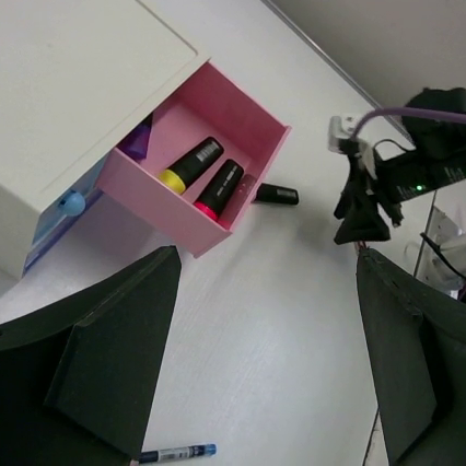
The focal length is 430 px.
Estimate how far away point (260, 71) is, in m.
0.70
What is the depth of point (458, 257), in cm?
67.7
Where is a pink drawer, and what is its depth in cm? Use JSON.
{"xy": [207, 107], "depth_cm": 46.3}
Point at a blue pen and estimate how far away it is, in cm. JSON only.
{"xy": [202, 450], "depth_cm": 40.9}
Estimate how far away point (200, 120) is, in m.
0.48
